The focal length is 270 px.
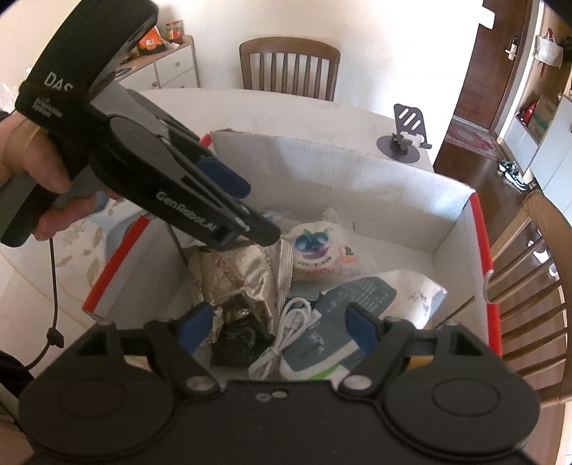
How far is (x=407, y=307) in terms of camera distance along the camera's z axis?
0.144 metres

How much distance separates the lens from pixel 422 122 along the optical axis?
370mm

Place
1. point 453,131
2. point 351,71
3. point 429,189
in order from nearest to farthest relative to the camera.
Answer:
point 429,189 < point 351,71 < point 453,131

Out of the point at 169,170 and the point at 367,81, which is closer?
the point at 169,170

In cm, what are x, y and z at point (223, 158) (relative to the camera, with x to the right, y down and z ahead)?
(-6.2, -9.3, 27.4)

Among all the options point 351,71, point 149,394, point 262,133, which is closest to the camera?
point 149,394

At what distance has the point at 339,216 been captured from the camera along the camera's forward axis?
29.4 cm

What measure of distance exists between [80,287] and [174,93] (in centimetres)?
56.3

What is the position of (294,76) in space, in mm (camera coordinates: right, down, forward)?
(62, -782, 1059)

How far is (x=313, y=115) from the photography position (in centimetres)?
49.0

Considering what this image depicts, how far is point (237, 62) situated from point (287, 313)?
4.329 ft

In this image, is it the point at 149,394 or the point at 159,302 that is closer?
the point at 149,394

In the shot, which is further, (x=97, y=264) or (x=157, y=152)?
(x=97, y=264)

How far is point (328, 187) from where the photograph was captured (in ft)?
0.882

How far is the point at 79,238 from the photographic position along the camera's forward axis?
31.3cm

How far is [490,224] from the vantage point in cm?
133.6

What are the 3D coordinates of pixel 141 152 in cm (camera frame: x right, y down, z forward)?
(-5.8, -3.9, 9.6)

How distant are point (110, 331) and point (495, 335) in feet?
0.705

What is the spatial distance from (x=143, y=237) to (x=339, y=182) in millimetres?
190

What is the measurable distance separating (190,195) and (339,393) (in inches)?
3.75

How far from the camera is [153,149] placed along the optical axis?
109mm

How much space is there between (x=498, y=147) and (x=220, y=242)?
311.4 cm

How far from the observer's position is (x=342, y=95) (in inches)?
42.82
